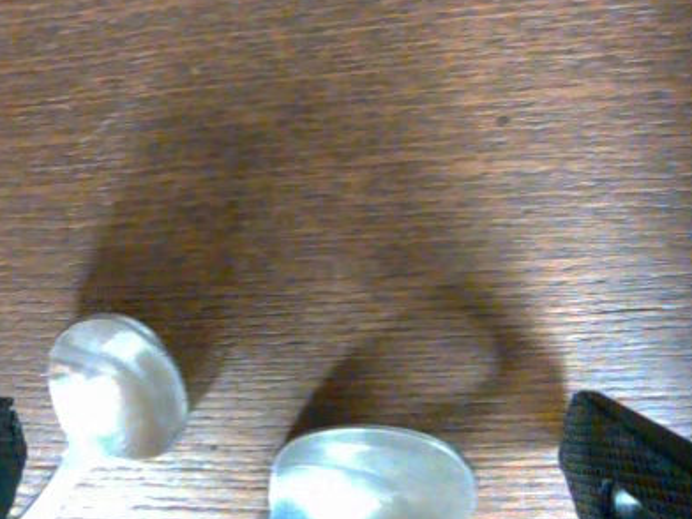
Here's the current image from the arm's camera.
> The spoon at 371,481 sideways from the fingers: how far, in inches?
0.5 to the right
